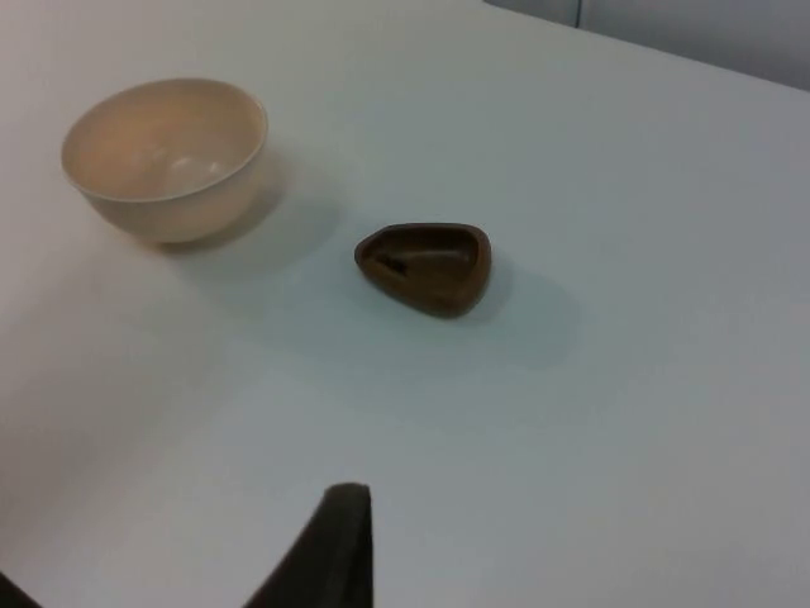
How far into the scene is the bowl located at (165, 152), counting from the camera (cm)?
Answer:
Roughly 61.7 cm
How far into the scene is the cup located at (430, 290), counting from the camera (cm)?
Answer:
Roughly 50.5 cm
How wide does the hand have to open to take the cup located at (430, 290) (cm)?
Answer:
Roughly 8.8 cm
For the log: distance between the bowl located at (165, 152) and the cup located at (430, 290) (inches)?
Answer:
Roughly 10.3 in
